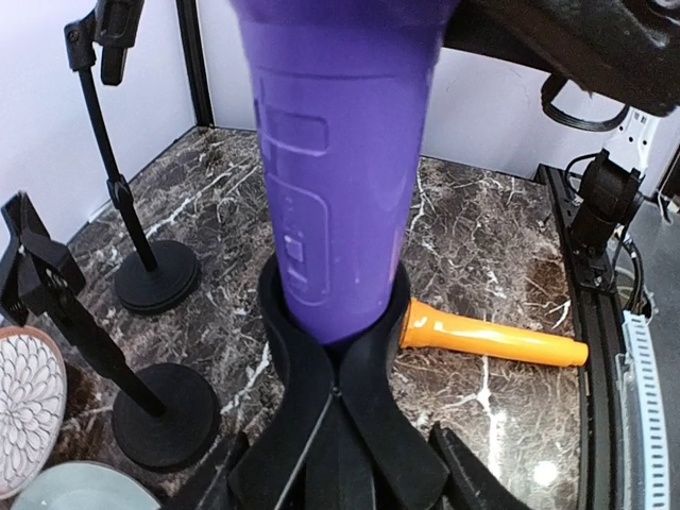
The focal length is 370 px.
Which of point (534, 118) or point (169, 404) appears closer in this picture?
point (169, 404)

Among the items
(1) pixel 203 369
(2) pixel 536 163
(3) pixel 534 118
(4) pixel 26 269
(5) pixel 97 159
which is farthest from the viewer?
(2) pixel 536 163

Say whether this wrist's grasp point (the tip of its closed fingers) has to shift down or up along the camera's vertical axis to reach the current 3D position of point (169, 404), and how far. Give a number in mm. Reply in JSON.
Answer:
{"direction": "down", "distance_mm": 80}

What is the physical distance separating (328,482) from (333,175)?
62 mm

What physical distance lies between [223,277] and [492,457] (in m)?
0.345

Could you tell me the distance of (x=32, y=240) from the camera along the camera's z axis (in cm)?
13.7

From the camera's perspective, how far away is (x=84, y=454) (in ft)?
0.851

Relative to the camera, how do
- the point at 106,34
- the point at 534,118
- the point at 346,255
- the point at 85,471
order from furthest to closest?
1. the point at 534,118
2. the point at 85,471
3. the point at 106,34
4. the point at 346,255

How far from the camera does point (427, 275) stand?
42.1cm

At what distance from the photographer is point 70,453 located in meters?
0.257

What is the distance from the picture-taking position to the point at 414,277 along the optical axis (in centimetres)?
41.8

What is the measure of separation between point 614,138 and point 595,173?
52 mm

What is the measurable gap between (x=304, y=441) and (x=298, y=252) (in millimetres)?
43

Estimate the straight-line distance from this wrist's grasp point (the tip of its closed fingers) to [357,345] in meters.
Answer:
0.030

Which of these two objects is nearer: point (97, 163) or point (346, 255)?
point (346, 255)

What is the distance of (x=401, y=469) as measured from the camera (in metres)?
0.066

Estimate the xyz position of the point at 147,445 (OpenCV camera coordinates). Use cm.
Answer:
(-16.1, 16.6, 26.2)

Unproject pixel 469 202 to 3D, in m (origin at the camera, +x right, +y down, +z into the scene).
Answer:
(0.208, -0.081, 0.520)

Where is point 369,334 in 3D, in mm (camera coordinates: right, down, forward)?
(11, 22, 103)

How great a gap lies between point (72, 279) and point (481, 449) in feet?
1.087

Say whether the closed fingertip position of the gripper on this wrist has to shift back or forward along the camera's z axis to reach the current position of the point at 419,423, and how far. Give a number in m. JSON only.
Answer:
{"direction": "forward", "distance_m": 0.204}

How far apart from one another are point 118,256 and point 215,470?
0.462 meters

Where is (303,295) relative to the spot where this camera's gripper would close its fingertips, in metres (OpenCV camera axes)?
(-0.010, -0.044, 0.003)

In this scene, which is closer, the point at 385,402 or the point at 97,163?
the point at 385,402

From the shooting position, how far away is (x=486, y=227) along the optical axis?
48.0cm

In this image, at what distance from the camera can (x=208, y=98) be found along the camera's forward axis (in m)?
0.737

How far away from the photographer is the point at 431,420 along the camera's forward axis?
0.299m
